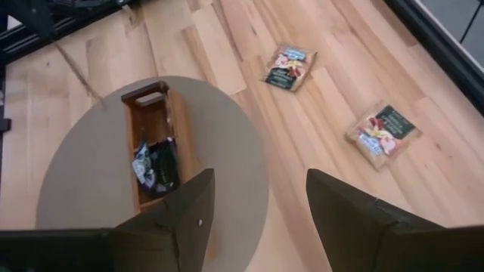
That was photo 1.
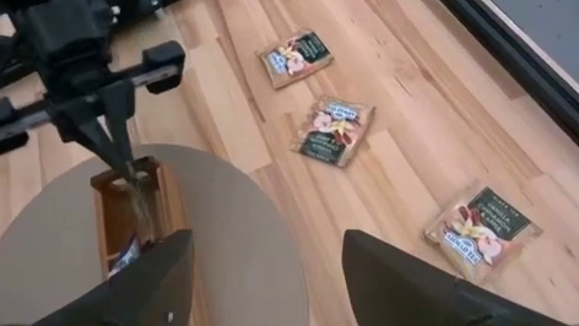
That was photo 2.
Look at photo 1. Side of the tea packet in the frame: right.
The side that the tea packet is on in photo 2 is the right.
